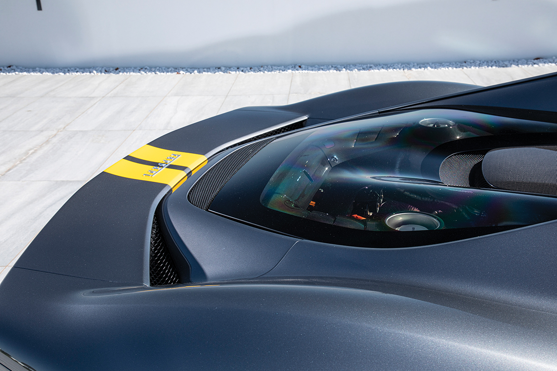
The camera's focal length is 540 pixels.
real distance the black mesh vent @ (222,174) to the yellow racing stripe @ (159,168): 20.8 centimeters
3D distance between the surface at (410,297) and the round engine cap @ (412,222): 23.1 centimeters
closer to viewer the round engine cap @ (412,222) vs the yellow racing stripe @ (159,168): the round engine cap
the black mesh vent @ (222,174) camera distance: 152.5 centimeters
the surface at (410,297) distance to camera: 103.4 centimeters
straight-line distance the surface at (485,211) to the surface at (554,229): 14.4 centimeters
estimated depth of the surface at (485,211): 117.7 centimeters
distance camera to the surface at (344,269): 115.4 centimeters
